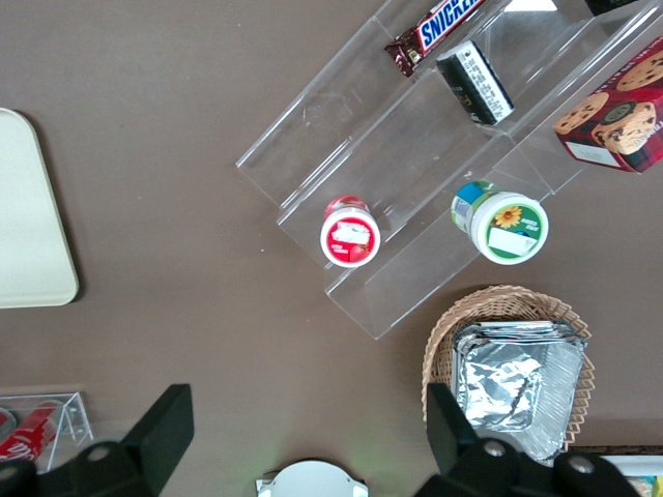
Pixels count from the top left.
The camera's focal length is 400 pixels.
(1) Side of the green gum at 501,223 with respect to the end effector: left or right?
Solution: Right.
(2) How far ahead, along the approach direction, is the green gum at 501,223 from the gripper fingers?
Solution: 6.0 inches.
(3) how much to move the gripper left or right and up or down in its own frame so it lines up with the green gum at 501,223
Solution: Right by 5.2 inches; up by 2.1 inches.
